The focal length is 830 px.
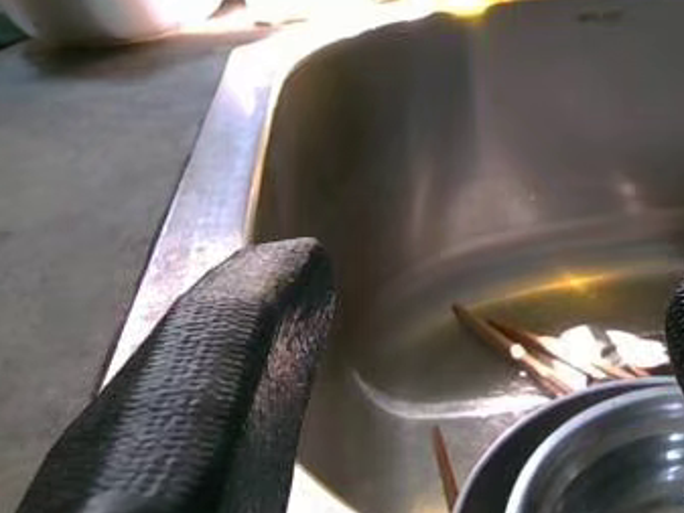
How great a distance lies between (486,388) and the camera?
0.51 metres

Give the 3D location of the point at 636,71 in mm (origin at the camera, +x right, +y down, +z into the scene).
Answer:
(202, -127, 539)

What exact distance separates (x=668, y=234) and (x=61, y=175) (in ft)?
1.38

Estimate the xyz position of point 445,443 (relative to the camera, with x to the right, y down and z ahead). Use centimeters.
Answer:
(5.8, 10.3, 46.2)

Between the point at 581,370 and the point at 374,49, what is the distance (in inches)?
9.25

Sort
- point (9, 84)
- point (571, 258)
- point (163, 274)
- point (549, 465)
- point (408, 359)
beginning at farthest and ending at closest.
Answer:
point (571, 258)
point (408, 359)
point (9, 84)
point (549, 465)
point (163, 274)

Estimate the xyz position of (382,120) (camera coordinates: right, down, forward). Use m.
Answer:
(0.025, -0.082, 0.494)

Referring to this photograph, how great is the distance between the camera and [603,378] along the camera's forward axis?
49.3 centimetres

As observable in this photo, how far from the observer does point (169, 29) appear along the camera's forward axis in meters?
0.49

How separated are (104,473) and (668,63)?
1.806ft

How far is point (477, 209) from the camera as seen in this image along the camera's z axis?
21.77 inches

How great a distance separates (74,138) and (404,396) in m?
0.24

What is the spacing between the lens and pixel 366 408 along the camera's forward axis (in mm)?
469

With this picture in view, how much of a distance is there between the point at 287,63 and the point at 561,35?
0.21 m

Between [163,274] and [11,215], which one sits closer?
[163,274]

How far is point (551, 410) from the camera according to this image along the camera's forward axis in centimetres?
38.8

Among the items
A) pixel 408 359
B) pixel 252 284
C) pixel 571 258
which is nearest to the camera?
pixel 252 284

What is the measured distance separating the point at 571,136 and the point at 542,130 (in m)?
0.02

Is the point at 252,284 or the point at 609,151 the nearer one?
the point at 252,284

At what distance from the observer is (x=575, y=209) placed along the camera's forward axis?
573mm

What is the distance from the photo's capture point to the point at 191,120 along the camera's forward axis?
14.20 inches

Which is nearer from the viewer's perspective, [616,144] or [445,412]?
[445,412]

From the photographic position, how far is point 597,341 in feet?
1.74
